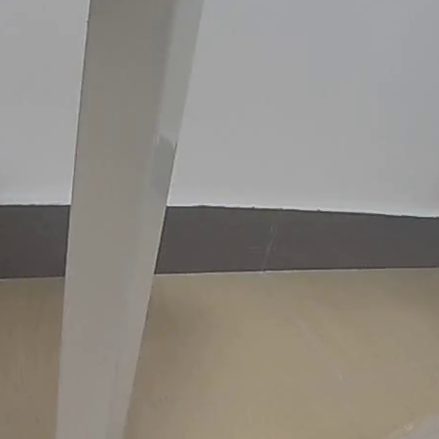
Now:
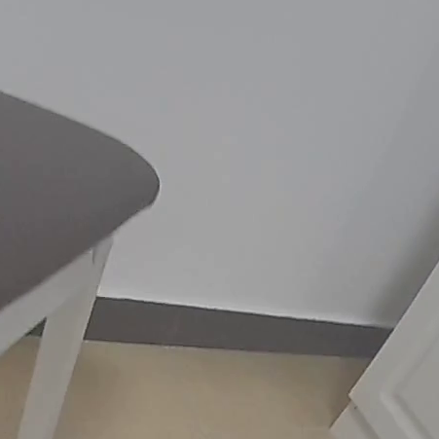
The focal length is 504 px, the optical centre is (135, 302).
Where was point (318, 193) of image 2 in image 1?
[437, 35]
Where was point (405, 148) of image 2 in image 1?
out of view
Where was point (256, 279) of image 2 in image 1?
[370, 165]
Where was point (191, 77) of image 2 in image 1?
out of view
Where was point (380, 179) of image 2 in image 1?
out of view
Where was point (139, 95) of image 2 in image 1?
out of view
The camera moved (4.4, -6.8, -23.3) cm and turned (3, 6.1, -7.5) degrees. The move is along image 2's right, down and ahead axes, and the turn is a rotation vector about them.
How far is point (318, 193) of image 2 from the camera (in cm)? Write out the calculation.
In image 1: (437, 35)
Lens distortion: too large to triangulate
Depth by eye ≈ 80.0 cm
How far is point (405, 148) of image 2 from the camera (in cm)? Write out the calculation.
In image 1: out of view, so can't triangulate
Depth by eye ≈ 78.8 cm
